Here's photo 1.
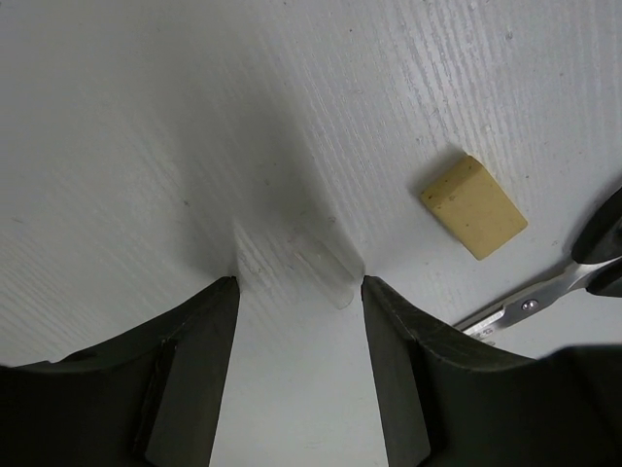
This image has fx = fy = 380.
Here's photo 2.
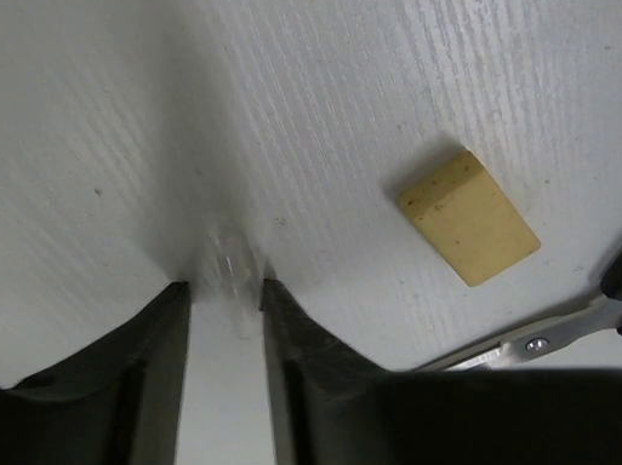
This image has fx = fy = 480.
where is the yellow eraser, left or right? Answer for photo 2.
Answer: right
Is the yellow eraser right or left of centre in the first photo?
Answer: right
